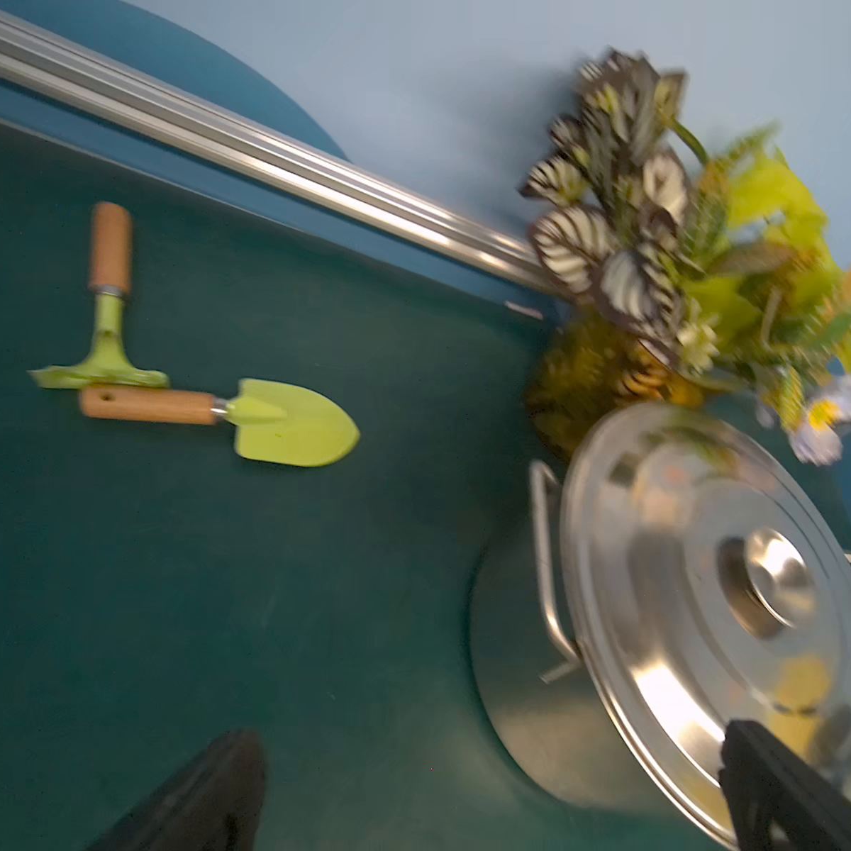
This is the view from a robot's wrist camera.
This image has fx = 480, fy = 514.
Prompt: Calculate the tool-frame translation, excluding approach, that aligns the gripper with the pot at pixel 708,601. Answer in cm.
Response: 12 centimetres right, 10 centimetres down.

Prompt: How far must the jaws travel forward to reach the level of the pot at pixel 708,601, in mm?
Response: 132 millimetres.

